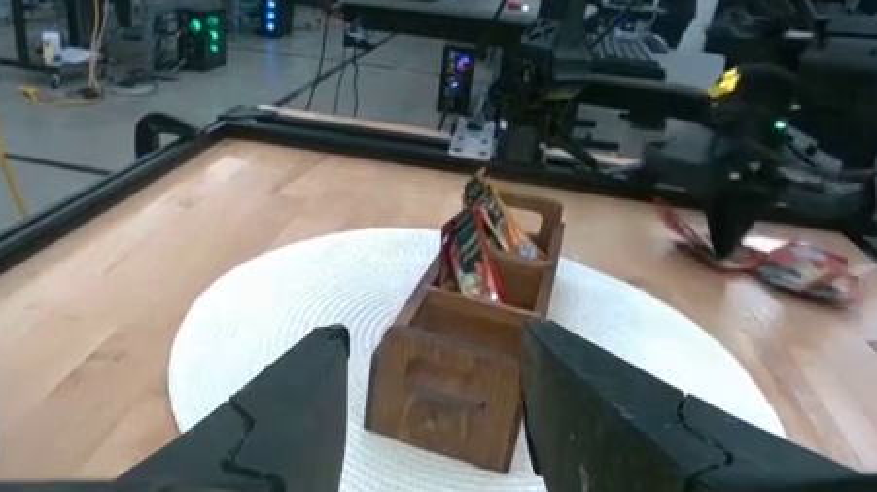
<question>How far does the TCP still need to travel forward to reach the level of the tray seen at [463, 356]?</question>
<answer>17.3 cm</answer>
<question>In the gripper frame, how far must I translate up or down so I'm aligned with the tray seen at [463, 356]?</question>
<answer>Down: 10.9 cm</answer>
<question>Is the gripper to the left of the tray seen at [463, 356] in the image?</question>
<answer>Yes</answer>
